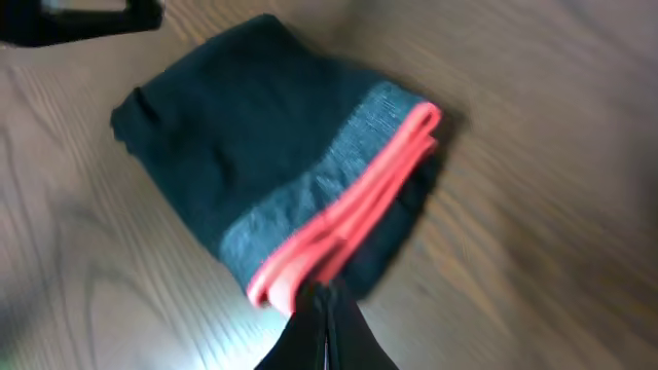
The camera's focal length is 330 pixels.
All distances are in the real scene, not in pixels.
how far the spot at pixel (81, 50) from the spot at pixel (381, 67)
38 centimeters
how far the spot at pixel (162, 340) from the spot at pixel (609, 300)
31 centimeters
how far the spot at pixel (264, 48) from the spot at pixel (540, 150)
23 centimeters
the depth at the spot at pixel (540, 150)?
23 centimeters
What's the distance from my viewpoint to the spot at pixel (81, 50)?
42 centimeters
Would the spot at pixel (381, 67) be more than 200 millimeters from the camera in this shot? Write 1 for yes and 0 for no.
1
